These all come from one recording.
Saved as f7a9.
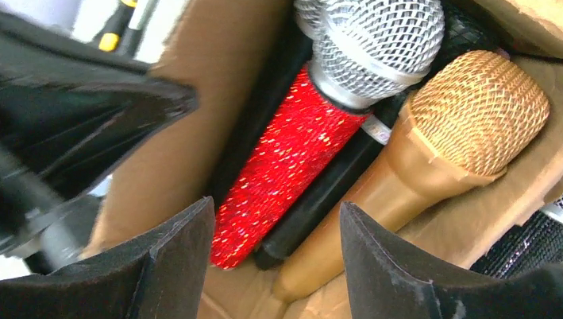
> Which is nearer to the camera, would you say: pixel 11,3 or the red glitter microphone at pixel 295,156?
The red glitter microphone at pixel 295,156
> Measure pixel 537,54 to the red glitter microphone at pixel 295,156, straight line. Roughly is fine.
5 in
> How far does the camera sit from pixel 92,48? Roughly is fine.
6 in
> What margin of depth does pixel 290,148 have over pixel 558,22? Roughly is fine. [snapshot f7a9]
3 in
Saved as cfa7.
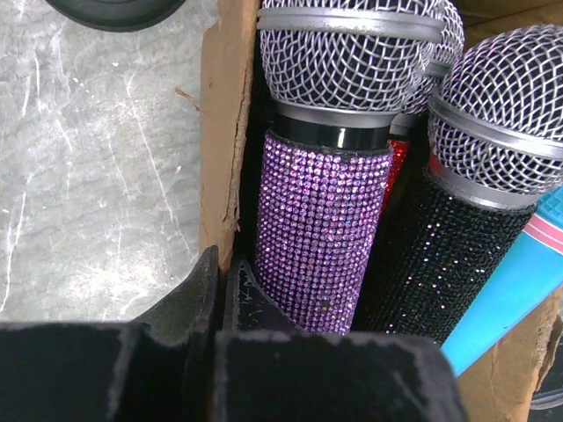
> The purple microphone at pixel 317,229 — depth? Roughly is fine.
5 in
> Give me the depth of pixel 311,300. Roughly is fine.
5 in
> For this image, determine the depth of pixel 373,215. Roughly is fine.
5 in
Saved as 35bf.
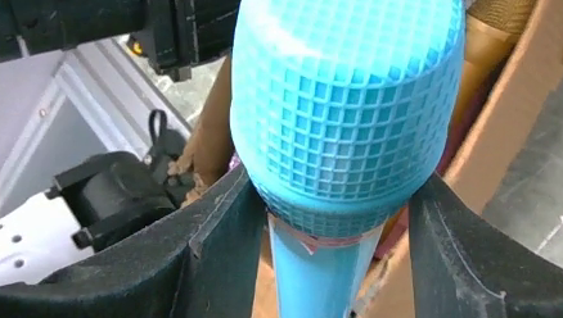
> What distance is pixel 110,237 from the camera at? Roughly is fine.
17 in
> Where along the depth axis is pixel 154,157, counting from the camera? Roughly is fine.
23 in
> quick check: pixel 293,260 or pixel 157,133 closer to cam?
Pixel 293,260
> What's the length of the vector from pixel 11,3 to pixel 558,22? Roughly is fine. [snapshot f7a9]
20 in
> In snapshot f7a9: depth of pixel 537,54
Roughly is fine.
5 in
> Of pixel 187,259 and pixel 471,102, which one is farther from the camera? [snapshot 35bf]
Pixel 471,102
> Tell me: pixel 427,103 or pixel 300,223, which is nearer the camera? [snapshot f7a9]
Pixel 427,103
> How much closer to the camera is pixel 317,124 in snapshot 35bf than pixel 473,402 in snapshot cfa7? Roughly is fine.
5 in
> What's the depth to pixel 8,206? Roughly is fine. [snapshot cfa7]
9 in
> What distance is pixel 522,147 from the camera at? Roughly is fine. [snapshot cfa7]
4 in
